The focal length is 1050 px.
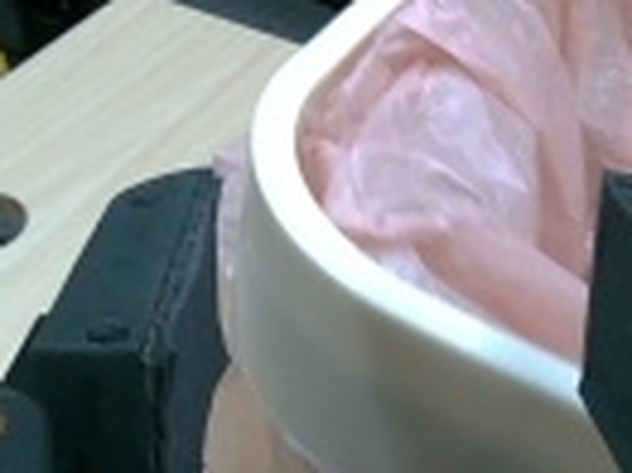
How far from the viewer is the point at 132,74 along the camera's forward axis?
2.279 ft

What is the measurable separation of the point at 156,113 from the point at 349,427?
0.563 meters

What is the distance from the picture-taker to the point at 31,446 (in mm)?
70

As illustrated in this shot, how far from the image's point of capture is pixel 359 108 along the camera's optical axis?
0.166 meters

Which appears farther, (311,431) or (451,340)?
(311,431)

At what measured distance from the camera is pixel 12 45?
1764 millimetres

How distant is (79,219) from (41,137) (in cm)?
8.2

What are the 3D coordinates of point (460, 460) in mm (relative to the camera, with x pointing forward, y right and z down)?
(113, 15, 24)

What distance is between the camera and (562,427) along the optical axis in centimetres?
10.1

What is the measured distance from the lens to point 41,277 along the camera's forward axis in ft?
1.827

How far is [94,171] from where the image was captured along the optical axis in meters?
0.622

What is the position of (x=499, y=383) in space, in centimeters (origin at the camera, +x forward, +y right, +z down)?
(10.2, 1.8, 1.4)

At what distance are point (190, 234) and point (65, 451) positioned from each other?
2.4cm

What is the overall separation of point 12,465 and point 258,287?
0.061m

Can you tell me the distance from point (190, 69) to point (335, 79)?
1.813ft

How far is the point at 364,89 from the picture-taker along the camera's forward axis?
6.59 inches

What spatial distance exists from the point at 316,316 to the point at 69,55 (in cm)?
62.9

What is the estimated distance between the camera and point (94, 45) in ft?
2.358

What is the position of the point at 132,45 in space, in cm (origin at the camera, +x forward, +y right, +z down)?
(72.0, -12.6, -13.2)
